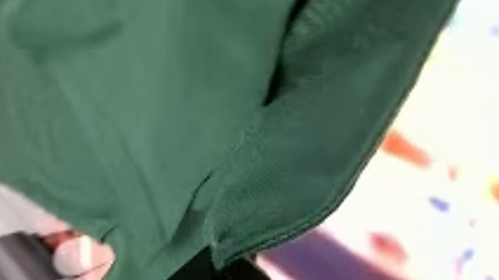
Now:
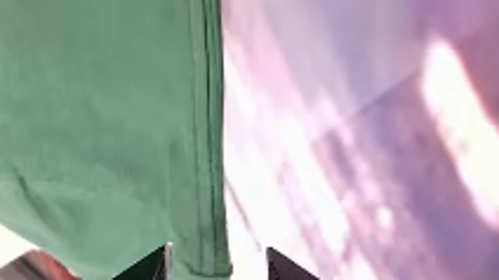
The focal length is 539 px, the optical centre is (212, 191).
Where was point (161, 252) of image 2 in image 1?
on the gripper
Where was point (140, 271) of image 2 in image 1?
on the gripper
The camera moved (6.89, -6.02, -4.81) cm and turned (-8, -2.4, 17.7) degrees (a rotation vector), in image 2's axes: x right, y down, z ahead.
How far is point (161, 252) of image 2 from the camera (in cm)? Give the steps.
In image 1: it moves with the camera, so can't triangulate
Estimated depth: about 19.1 cm
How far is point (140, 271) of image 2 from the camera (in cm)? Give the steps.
In image 1: it moves with the camera, so can't triangulate
Estimated depth: about 17.1 cm
